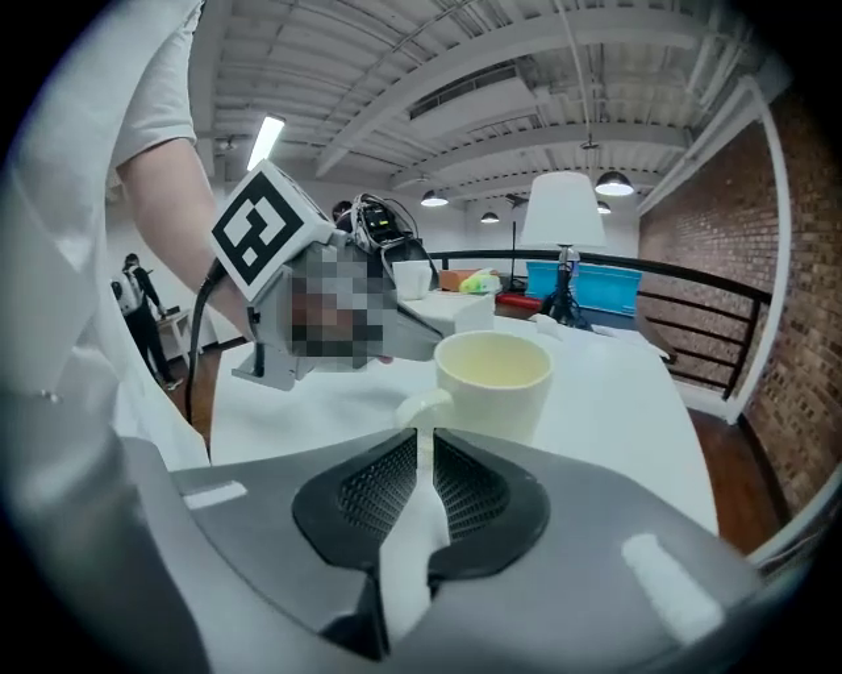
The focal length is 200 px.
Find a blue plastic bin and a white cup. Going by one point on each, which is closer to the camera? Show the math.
Blue plastic bin: at (592, 286), depth ≈ 53.6 cm
White cup: at (413, 274), depth ≈ 38.6 cm
Depths: 38.6 < 53.6
Closer: white cup
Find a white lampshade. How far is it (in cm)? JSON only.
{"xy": [562, 216], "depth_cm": 33.5}
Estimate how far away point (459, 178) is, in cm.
420.8
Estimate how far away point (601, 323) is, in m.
0.432
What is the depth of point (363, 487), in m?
0.064
